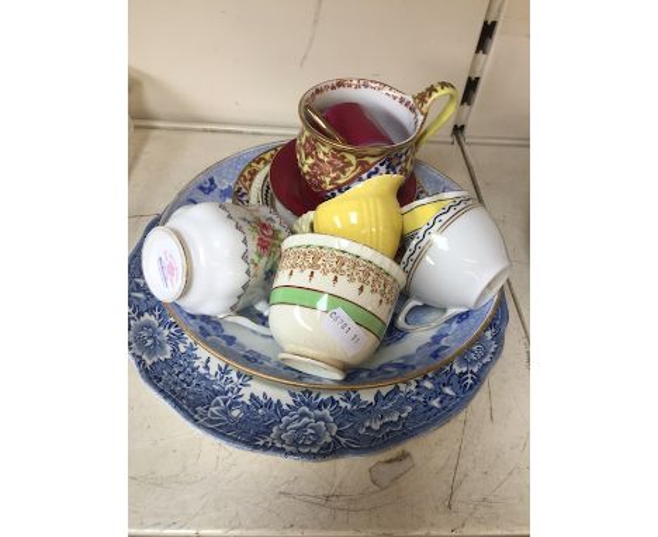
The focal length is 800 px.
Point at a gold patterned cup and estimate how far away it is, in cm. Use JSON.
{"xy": [366, 159], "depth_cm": 52.8}
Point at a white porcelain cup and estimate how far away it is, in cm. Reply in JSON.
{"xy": [215, 259], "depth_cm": 49.5}
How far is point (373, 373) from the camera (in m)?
0.507
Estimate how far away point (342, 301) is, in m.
0.475
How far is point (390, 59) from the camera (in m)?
0.669
